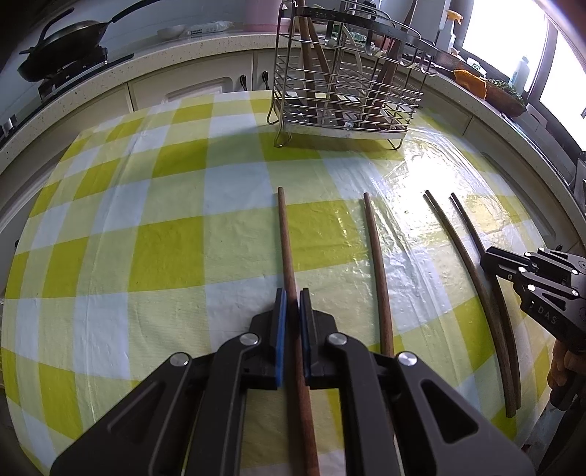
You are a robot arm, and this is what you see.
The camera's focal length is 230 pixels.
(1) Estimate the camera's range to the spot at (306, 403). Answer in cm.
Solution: The depth is 10.0 centimeters.
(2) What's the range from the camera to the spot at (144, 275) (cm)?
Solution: About 13.1 centimeters from the camera.
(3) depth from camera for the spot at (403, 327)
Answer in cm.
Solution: Somewhere near 13.0 centimeters.
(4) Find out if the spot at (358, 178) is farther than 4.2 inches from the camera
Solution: yes
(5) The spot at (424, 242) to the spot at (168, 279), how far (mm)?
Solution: Around 202 millimeters, point to point.
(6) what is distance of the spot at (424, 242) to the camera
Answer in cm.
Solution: Depth: 17.3 centimeters.
